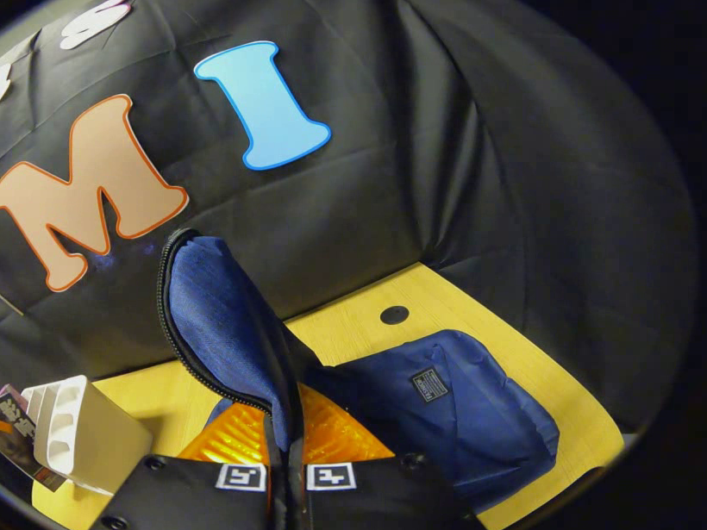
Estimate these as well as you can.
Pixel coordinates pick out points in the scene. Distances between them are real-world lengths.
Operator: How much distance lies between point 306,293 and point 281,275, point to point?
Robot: About 2.8in.
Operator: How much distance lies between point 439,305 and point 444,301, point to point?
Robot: About 0.6in.
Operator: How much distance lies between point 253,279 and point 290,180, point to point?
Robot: About 8.1in.
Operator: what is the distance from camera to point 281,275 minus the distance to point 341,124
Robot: About 2.9in.
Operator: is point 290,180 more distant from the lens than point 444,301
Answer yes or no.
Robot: No.
